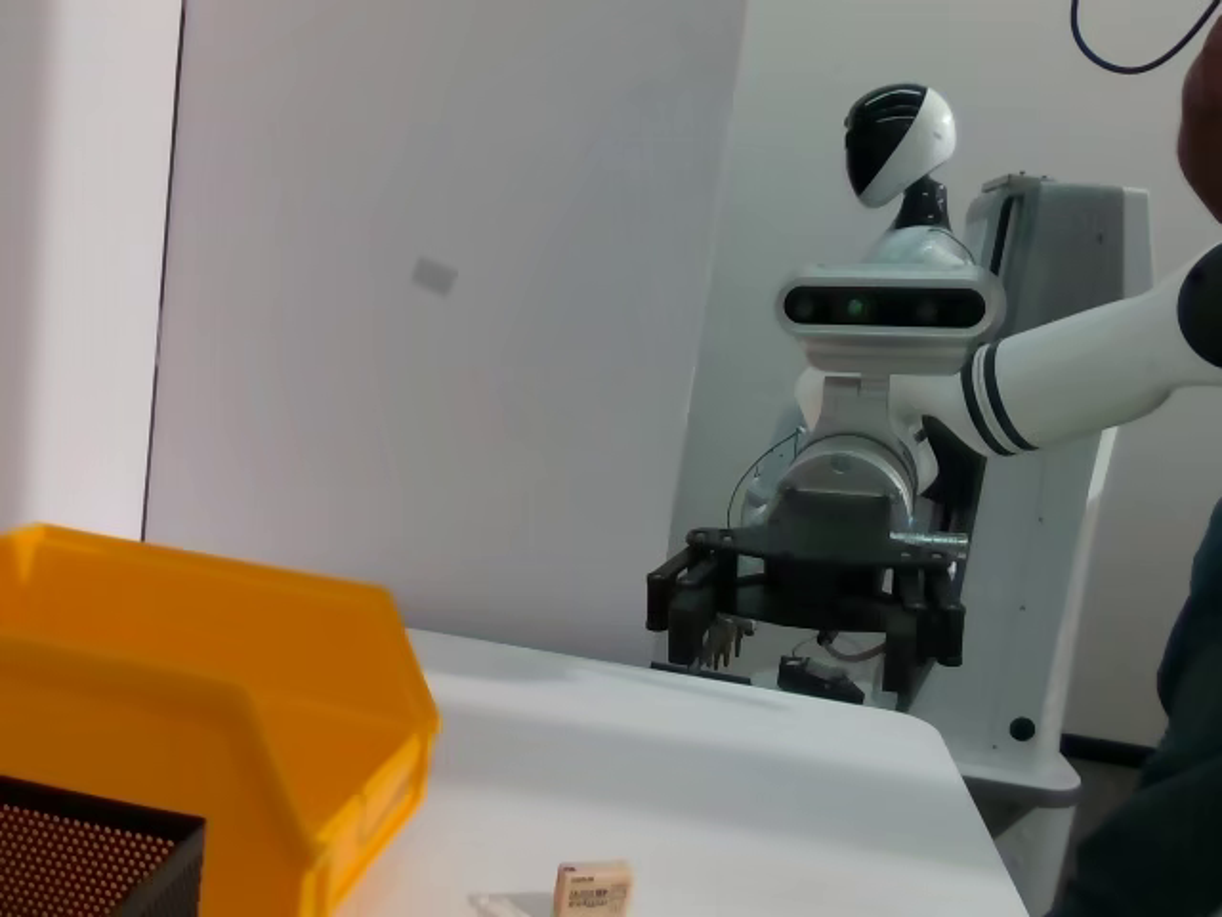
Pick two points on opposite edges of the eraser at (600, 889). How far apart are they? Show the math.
True size ~ 3.4 cm
Opposite edges: (556, 889), (631, 889)
Apparent size = 631 - 556 = 75 px
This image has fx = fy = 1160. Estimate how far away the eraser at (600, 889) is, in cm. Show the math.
Distance from the camera = focal length * true size / apparent size = 1160 * 3.4 / 75 = 52.6 cm
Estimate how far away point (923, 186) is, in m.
2.058
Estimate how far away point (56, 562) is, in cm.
56.6
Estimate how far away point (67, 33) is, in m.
0.696
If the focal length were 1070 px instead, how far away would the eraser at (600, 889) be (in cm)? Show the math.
Distance from the camera = focal length * true size / apparent size = 1070 * 3.4 / 75 = 48.5 cm
